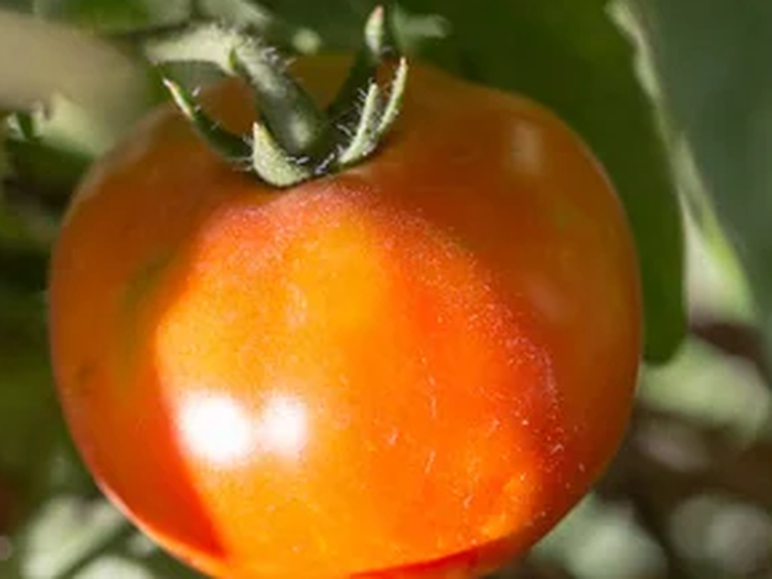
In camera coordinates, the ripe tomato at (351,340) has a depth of 30.0 centimeters.
